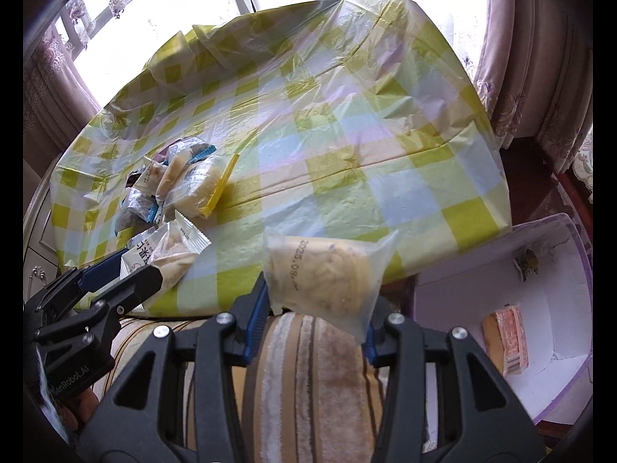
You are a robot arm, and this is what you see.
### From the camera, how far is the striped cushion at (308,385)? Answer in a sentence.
The camera is 10.5 centimetres from the striped cushion at (308,385).

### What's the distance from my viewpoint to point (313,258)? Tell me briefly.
Approximately 9.0 centimetres.

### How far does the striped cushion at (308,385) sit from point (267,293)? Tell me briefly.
Roughly 6.7 centimetres.

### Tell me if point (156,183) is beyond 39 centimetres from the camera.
Nope

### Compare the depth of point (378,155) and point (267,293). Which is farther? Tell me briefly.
Point (378,155), by depth.

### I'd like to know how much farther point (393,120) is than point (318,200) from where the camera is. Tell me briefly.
Estimated 3.5 centimetres.

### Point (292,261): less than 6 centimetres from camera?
Nope

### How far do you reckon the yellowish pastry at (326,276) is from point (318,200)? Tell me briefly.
13.7 centimetres

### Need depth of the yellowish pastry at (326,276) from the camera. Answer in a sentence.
The depth is 8.7 centimetres.

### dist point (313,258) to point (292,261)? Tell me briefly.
1.0 centimetres

